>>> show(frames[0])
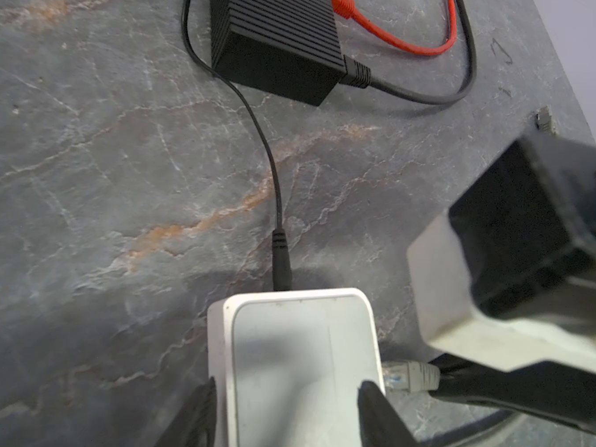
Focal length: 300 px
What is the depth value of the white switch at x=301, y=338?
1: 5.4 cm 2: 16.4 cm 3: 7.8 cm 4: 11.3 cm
4

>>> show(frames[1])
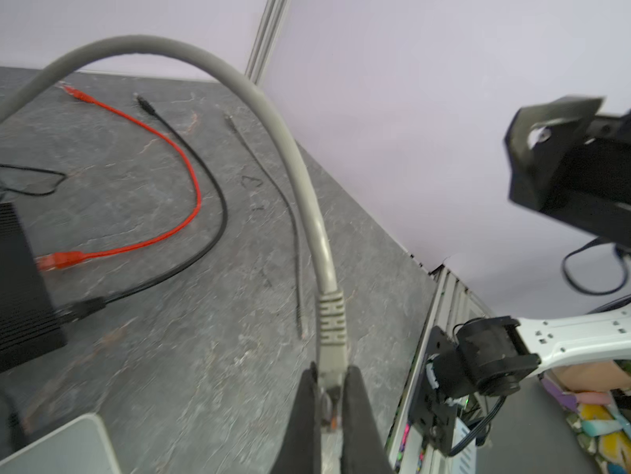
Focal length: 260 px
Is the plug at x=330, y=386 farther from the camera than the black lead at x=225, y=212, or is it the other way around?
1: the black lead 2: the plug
1

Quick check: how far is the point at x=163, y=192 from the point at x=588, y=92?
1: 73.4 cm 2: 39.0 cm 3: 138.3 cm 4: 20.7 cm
1

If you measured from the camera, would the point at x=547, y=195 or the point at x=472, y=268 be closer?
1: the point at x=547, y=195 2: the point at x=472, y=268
1

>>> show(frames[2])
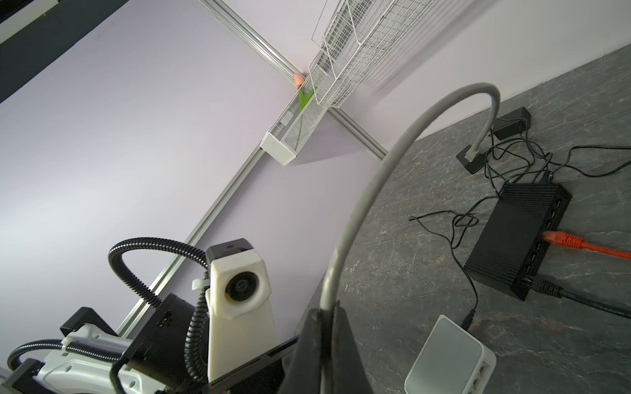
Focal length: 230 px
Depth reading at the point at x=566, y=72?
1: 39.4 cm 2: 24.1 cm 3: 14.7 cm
1

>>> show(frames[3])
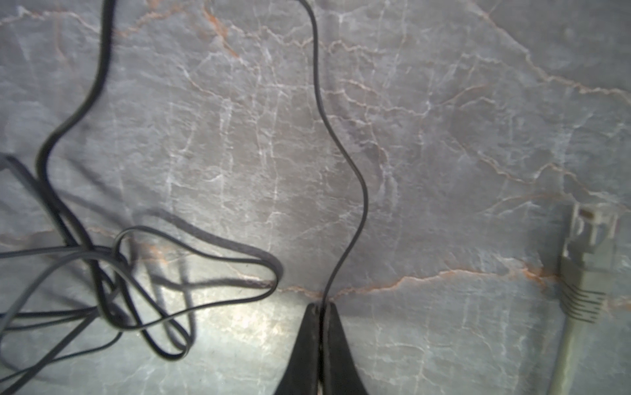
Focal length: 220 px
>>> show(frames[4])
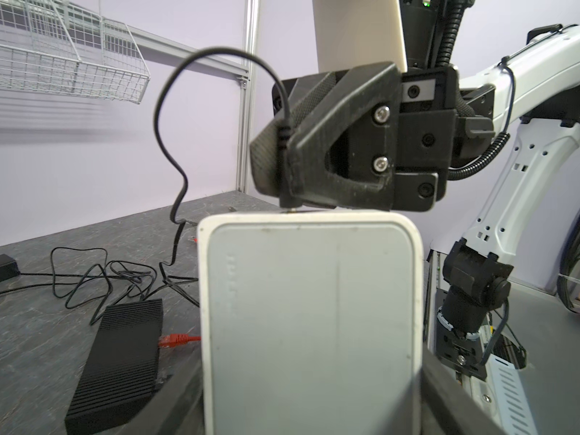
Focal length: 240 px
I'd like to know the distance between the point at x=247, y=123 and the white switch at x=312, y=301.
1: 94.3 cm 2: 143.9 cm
1

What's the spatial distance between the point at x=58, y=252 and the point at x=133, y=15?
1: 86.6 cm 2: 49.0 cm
2

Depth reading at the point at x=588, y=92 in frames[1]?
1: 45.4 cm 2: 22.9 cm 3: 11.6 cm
1

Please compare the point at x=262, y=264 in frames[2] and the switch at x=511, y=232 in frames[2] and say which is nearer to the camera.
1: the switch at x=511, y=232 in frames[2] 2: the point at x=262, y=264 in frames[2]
2

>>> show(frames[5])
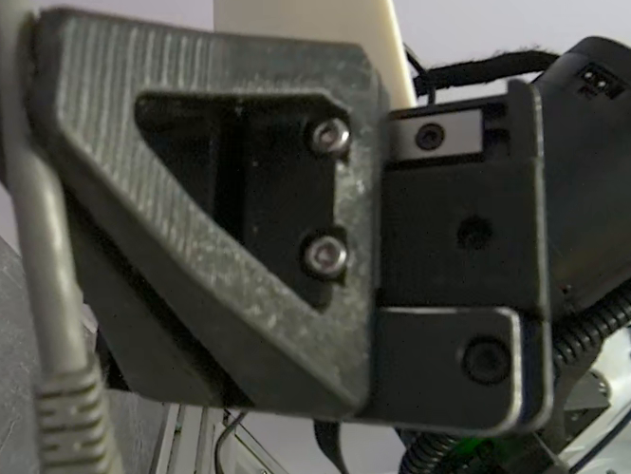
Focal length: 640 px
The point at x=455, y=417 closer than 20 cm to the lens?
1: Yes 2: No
1

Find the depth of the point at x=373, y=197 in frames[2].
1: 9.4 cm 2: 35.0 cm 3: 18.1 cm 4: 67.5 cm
1

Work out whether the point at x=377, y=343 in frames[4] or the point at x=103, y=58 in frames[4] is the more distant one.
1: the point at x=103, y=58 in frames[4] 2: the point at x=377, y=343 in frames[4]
1

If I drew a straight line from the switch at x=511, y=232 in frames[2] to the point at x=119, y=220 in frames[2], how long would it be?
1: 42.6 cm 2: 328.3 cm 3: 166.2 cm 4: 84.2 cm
4

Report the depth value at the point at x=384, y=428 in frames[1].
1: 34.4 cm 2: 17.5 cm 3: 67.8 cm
1

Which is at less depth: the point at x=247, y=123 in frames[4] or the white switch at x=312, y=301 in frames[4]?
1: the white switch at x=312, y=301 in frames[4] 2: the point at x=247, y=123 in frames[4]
1

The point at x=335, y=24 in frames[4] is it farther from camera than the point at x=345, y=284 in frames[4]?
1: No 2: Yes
2

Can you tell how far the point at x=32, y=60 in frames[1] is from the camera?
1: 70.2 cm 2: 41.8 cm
2

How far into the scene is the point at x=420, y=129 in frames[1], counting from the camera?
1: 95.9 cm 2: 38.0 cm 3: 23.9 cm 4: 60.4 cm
4

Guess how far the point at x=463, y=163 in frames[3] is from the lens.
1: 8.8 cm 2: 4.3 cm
1

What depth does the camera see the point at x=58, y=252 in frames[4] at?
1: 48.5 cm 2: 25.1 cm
1

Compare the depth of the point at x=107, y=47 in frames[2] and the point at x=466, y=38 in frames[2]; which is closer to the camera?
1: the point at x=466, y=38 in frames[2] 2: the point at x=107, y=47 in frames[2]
1

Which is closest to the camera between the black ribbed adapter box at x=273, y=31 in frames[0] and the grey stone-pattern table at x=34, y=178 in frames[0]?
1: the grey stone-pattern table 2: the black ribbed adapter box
1

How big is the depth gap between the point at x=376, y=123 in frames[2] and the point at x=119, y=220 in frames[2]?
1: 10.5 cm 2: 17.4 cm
2

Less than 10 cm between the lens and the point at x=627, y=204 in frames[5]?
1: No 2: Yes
1

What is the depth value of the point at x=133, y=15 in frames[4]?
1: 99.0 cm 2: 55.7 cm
2

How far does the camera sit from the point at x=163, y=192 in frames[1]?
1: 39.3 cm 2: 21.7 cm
1

